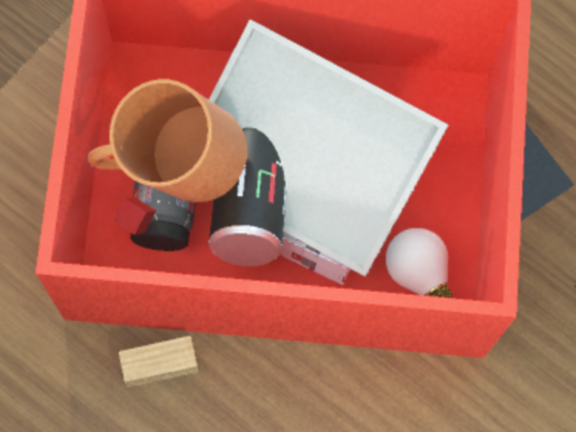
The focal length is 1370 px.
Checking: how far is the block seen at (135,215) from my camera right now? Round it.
4 feet
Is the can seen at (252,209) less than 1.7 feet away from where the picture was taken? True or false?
False
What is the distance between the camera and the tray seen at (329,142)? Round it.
4 feet
